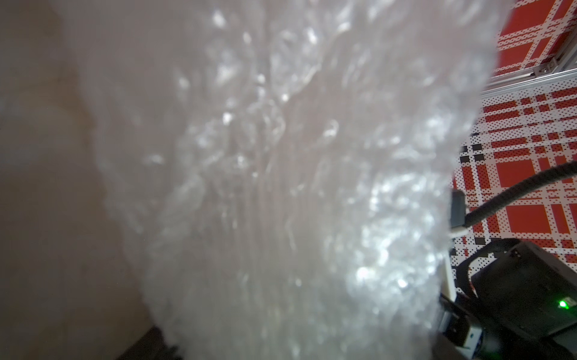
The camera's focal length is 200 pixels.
depth at the surface at 247,277 (centimeters) = 6.3
the surface at 507,156 z-depth (centimeters) = 56.2
the surface at 350,278 distance to camera (centimeters) = 6.2
depth of the surface at 209,325 (centimeters) = 6.1
